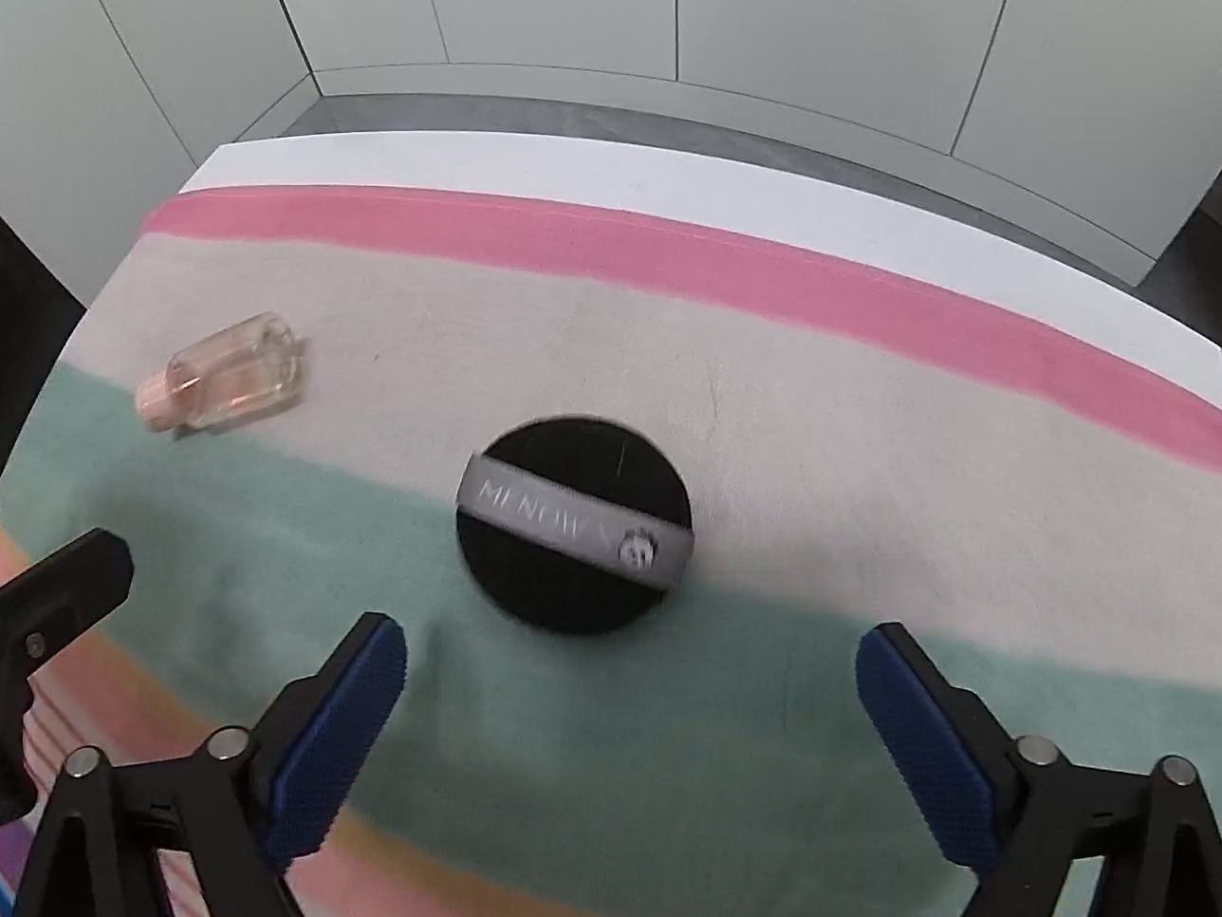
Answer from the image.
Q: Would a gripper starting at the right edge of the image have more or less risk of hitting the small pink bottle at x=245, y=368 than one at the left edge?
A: Less.
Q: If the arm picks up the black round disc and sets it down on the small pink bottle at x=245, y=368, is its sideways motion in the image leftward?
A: Yes.
